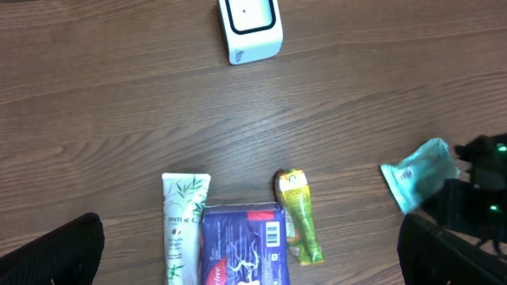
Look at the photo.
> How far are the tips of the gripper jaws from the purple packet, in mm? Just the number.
315
